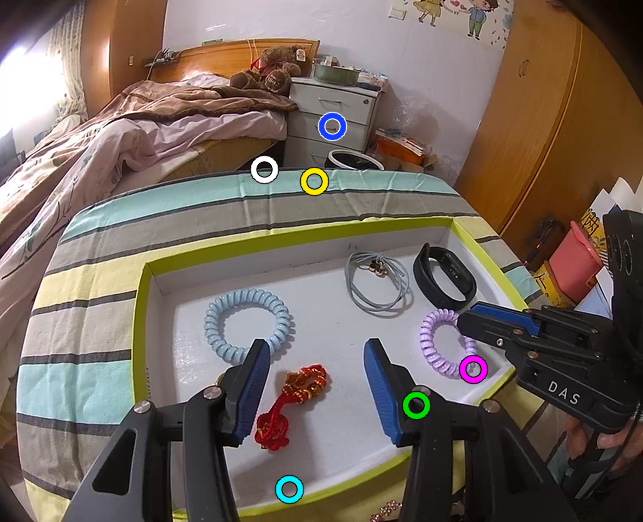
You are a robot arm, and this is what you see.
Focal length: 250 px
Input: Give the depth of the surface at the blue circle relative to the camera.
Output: about 96.8 centimetres
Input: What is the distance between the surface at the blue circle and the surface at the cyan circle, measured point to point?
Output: about 119.7 centimetres
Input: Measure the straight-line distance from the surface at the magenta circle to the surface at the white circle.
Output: about 30.2 centimetres
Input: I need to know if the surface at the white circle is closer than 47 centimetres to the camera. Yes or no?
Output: yes
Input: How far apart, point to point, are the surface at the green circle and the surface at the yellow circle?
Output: about 26.7 centimetres
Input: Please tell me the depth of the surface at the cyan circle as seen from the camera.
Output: about 9.3 centimetres
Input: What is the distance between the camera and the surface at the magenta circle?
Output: about 15.2 centimetres
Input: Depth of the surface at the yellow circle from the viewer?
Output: about 28.1 centimetres
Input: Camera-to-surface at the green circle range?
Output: about 7.2 centimetres
